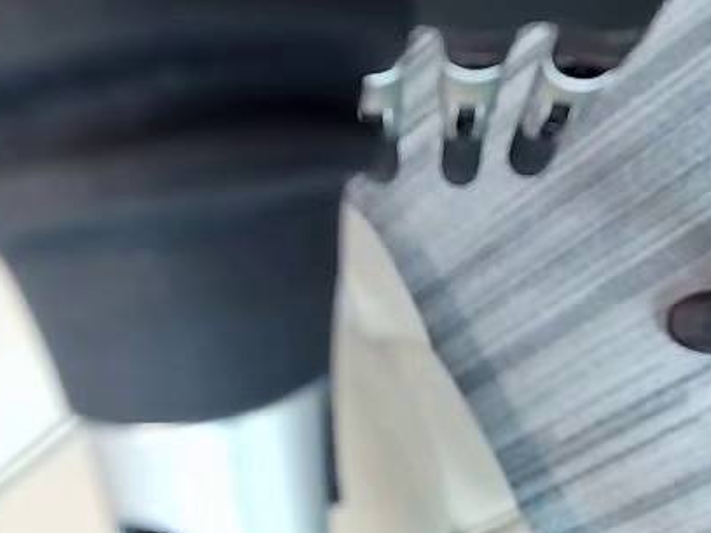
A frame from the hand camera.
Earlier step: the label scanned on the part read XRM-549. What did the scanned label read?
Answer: XRM-549
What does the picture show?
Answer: A close-up shows a blurry dark object with a shiny pale part below it, beside a streaked grey surface with slots along its top edge and a dark round spot at the right.
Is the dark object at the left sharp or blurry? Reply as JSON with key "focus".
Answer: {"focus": "blurry"}
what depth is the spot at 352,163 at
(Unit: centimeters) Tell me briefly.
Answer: Roughly 5.3 cm from the viewpoint.
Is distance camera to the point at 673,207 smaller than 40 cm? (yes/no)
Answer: no
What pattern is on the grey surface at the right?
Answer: It has streaky, roughly parallel diagonal lines in lighter and darker grey.
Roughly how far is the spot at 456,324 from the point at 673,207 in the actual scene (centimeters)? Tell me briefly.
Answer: Around 27.4 cm.
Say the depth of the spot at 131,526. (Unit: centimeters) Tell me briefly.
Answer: 5.2 cm, roughly.
